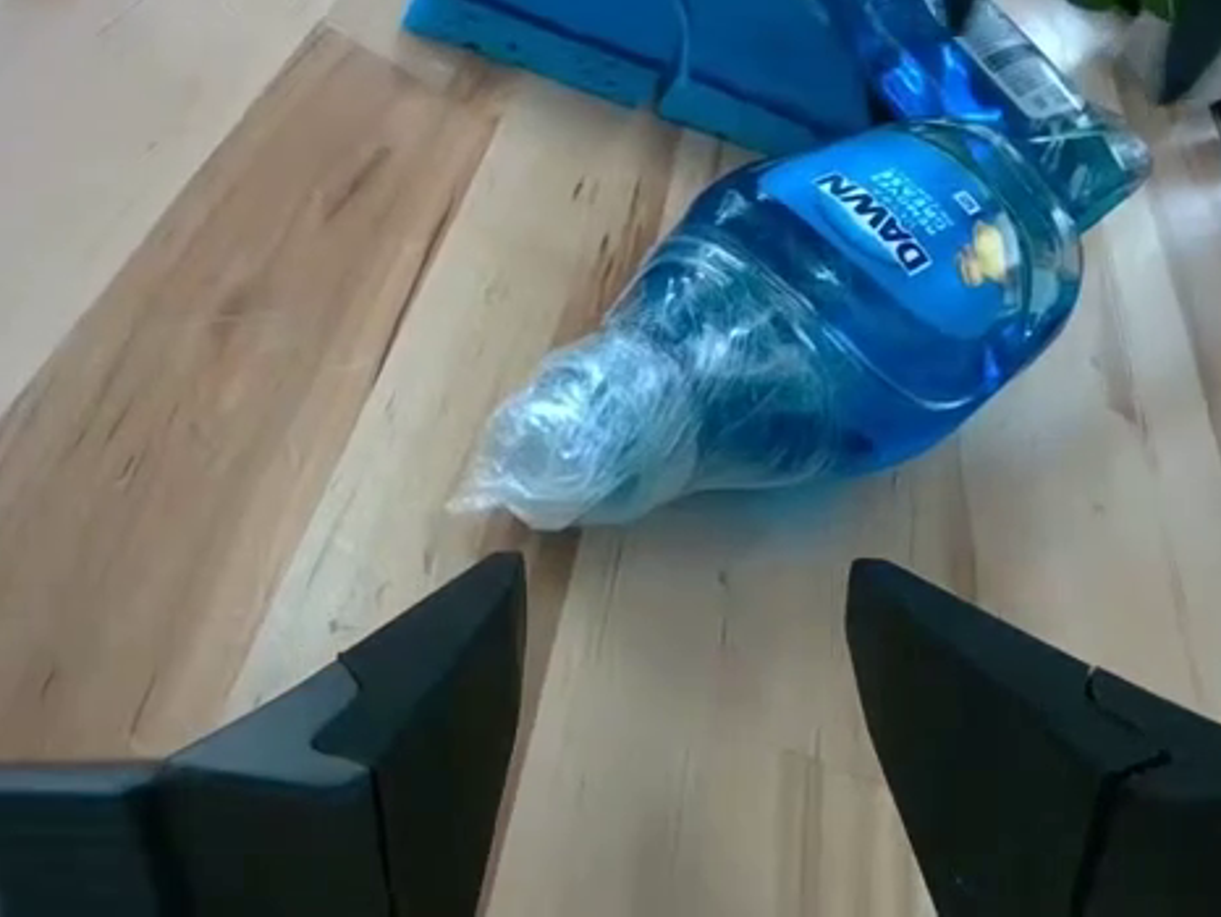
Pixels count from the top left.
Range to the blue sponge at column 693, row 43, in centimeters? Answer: 22.5 cm or so.
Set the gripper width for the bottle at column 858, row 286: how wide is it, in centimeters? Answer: 6.4 cm
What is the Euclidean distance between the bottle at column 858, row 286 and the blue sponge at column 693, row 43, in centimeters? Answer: They're about 10.2 cm apart.
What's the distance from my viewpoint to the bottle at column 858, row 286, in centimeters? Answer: I'd estimate 16.4 cm.
